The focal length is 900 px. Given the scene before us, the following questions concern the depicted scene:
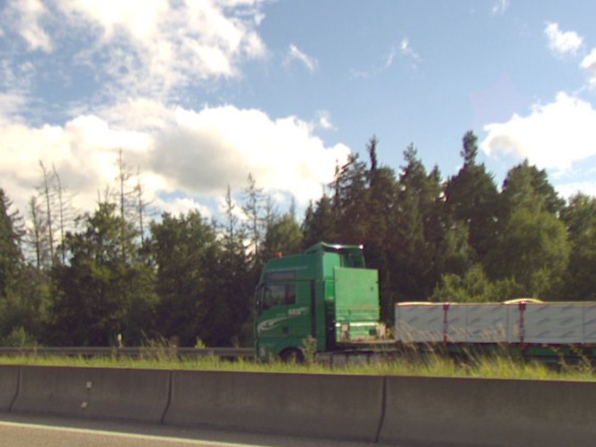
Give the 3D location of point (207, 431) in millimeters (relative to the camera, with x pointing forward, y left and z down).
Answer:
(12285, 1258, 2814)

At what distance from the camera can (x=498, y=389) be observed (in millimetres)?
10466

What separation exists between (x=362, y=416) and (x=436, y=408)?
38.0 inches

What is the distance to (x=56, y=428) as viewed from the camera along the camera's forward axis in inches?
500

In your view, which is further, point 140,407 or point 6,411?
point 6,411

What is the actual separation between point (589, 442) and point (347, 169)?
73.1 meters

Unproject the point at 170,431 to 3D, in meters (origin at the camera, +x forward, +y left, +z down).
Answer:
(12.52, 1.81, 2.87)

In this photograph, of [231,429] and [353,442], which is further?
[231,429]

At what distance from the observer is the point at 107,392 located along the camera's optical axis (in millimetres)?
13709

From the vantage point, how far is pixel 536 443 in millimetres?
10047

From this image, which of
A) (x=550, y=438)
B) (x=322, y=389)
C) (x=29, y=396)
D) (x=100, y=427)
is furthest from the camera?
(x=29, y=396)

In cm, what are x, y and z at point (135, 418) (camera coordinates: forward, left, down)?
(1315, 246, 285)

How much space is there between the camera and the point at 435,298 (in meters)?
25.9

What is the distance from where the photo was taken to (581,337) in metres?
21.4

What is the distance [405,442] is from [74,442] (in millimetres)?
4117

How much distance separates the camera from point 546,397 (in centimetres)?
1018

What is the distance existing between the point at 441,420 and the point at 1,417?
750 centimetres

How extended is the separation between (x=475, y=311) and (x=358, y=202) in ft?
192

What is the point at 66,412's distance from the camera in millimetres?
13948

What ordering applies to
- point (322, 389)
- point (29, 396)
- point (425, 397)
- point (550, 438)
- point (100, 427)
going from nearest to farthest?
point (550, 438) < point (425, 397) < point (322, 389) < point (100, 427) < point (29, 396)

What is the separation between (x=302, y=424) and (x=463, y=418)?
2137 mm

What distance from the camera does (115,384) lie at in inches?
538
